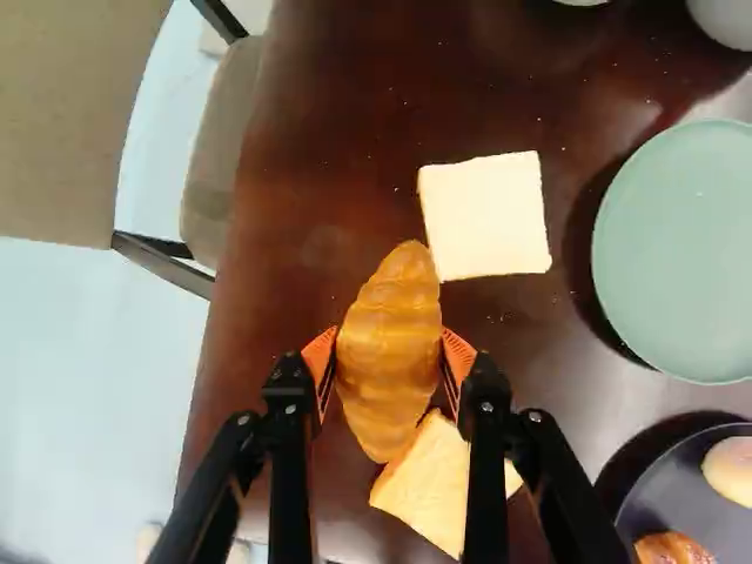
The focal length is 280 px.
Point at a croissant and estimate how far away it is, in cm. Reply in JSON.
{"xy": [390, 317], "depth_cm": 16.0}
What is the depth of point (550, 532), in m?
0.095
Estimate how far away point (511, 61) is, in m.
0.274
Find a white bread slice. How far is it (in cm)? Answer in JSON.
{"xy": [485, 225], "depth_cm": 26.3}
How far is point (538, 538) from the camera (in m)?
0.290
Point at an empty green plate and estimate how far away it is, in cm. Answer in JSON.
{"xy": [682, 254], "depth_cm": 27.1}
